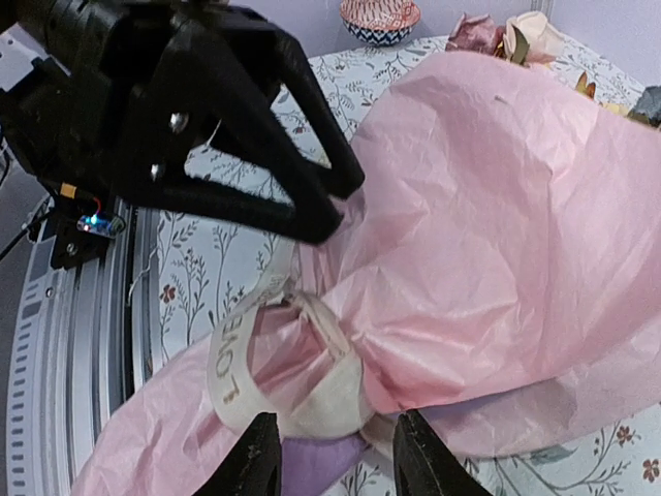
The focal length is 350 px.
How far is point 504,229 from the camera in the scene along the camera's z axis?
13.9 centimetres

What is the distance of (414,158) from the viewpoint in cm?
18.5

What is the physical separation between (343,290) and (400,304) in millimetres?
27

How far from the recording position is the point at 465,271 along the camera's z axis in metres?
0.148

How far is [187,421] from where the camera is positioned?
0.401ft

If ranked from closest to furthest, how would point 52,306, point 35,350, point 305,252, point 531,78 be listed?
point 531,78 → point 305,252 → point 35,350 → point 52,306

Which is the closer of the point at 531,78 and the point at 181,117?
the point at 181,117

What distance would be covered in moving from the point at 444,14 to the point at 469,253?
0.542 meters

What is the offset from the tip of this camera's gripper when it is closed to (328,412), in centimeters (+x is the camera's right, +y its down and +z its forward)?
(-0.3, 1.1, 3.0)

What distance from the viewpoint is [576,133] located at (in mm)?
107

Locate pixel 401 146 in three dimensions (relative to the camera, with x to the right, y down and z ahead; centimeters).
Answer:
(3.9, -5.7, 19.3)

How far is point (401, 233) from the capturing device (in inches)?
6.78

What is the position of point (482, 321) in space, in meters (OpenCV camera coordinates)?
(0.061, 0.031, 0.132)

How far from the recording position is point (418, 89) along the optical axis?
187 millimetres

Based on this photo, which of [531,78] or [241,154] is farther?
[241,154]

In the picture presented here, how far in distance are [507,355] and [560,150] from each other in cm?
8.2

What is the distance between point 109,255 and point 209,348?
0.203 m

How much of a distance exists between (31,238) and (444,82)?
0.436 meters

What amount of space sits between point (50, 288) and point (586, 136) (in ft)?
1.315

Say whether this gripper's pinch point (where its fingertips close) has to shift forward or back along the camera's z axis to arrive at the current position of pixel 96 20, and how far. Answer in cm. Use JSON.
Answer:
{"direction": "back", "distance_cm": 2.1}

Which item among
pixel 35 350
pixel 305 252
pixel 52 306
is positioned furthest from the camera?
pixel 52 306

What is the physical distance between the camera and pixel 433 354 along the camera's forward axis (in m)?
0.139

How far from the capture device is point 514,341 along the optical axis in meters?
0.123

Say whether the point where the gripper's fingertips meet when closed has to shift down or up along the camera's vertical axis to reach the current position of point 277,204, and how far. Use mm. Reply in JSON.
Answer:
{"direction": "up", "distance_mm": 67}

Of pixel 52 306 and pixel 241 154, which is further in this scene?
pixel 52 306

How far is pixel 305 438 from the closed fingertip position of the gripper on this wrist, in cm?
3.7

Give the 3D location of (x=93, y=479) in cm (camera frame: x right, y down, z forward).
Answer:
(-10.7, 10.5, 10.8)
